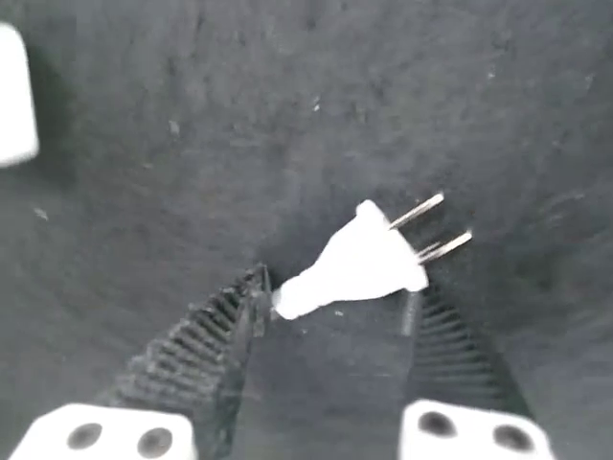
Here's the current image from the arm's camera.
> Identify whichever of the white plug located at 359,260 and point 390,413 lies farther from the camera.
point 390,413
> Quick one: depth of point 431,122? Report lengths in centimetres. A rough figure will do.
10 cm
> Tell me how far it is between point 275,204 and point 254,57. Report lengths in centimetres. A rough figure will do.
3 cm
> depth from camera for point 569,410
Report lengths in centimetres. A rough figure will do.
13 cm
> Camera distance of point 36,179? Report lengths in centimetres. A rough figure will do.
11 cm
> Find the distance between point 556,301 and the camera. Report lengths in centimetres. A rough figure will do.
11 cm
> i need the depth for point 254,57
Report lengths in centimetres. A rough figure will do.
10 cm
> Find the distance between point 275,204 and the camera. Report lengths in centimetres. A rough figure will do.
11 cm
